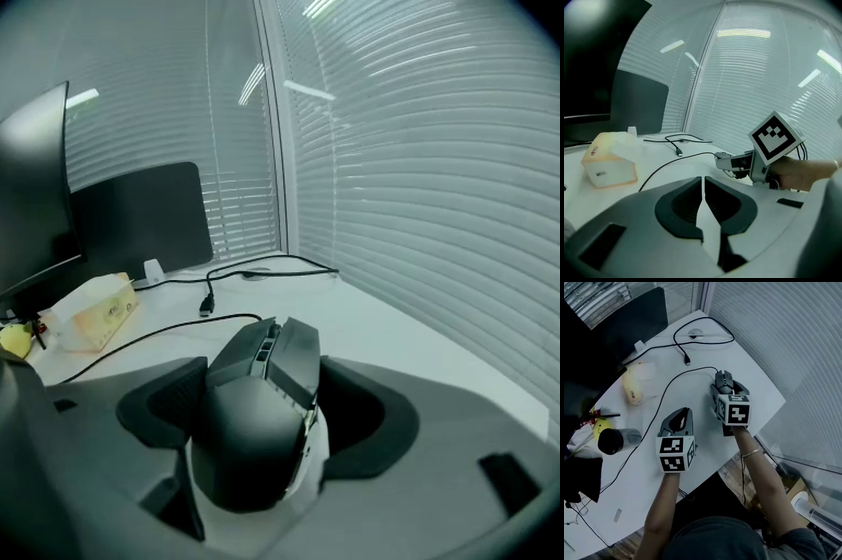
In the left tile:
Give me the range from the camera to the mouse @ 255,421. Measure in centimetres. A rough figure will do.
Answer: About 5 centimetres
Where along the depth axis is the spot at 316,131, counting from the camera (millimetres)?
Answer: About 296 millimetres
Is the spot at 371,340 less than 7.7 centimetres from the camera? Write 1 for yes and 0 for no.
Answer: 0
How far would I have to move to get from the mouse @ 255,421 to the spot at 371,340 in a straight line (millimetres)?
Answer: About 162 millimetres
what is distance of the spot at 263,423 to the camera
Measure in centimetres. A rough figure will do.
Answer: About 5 centimetres
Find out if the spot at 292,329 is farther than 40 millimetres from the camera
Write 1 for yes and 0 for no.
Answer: 1
